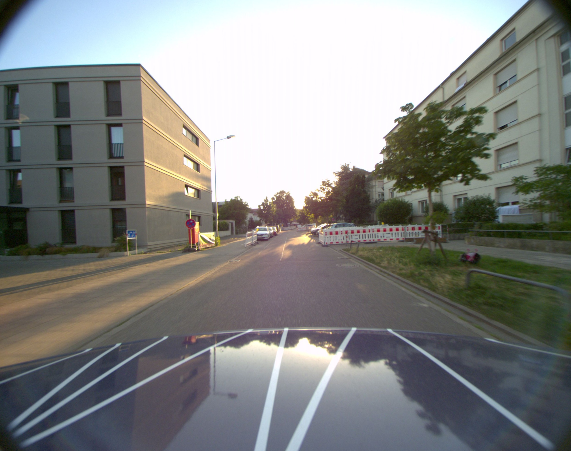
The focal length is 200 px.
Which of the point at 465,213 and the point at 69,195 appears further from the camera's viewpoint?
the point at 465,213

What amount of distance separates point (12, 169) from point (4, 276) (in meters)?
10.4

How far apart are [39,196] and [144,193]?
719 centimetres

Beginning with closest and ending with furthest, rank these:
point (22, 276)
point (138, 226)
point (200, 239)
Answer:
point (22, 276) → point (200, 239) → point (138, 226)

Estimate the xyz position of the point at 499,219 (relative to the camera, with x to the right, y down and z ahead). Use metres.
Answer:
(14.01, -0.58, 13.18)

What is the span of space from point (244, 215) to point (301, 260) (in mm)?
39671

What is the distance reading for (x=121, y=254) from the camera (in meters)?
12.1

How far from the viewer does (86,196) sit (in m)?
13.7

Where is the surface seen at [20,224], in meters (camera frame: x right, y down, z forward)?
(-20.46, -0.21, 15.43)

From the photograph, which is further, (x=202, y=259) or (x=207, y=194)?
(x=207, y=194)

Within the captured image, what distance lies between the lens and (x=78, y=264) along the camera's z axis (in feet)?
33.8

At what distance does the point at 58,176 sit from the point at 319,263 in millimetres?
18575

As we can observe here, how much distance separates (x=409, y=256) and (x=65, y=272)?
14282mm

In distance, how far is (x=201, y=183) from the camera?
74.2 feet

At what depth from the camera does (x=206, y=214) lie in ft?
77.6

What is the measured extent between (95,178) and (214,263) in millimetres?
11846

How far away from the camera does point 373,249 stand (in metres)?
10.9

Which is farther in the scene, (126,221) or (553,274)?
(126,221)

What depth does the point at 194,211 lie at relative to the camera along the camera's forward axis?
20.8 meters

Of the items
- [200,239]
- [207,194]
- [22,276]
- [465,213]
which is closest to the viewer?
[22,276]

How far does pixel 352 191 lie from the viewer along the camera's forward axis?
35.6 meters

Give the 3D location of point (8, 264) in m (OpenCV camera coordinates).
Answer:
(-15.80, 2.07, 11.41)

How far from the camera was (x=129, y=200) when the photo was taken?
13681 millimetres
